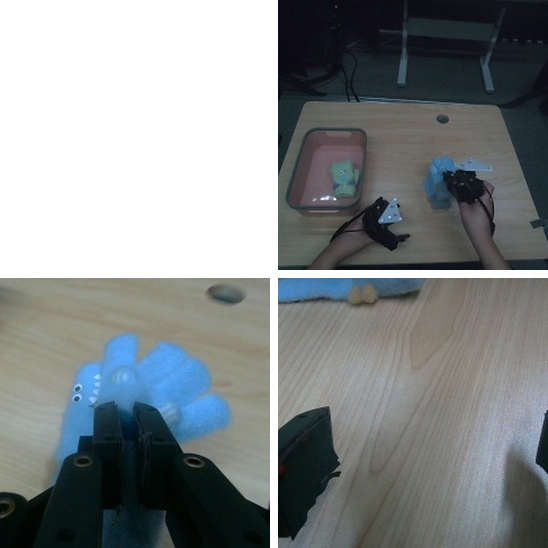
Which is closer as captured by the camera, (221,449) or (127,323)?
(221,449)

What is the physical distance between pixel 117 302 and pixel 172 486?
0.313m

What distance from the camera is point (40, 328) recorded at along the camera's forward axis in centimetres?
29.5

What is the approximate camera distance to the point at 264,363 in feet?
0.934

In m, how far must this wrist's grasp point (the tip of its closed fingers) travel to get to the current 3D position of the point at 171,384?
0.042

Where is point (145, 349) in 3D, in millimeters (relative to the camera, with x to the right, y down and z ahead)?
(11, -73, 285)

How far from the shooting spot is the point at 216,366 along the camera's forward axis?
277 mm

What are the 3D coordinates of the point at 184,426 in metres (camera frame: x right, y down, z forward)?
(0.024, 0.007, 0.125)

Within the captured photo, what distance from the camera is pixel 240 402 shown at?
9.93 inches

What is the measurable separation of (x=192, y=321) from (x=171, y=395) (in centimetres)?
22.1

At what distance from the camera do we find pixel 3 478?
18.9 cm

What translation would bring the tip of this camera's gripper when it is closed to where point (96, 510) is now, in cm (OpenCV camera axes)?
(-0.1, 1.5, -6.0)

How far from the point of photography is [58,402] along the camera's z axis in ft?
0.770

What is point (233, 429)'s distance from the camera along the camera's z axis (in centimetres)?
23.4

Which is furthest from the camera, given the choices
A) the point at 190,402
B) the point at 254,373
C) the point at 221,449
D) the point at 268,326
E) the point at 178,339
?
the point at 268,326

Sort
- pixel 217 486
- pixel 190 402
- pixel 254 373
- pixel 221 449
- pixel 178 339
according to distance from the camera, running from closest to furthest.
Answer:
pixel 217 486 → pixel 190 402 → pixel 221 449 → pixel 254 373 → pixel 178 339

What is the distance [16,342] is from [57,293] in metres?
0.111

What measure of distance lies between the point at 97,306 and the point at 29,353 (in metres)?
0.118

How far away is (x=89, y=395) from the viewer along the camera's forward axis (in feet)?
0.479

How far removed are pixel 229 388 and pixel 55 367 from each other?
183 millimetres

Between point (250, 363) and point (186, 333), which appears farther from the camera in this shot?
point (186, 333)

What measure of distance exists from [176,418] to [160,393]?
0.017 m

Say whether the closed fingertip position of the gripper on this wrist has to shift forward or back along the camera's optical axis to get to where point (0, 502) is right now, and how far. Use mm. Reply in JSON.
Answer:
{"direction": "back", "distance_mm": 58}

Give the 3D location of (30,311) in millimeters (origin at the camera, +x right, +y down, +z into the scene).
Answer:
(-140, -138, 312)

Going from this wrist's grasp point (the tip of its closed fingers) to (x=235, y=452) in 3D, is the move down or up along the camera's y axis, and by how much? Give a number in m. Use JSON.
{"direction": "down", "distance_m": 0.027}

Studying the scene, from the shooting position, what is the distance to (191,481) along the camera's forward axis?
66 millimetres

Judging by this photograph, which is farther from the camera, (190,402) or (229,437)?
(229,437)
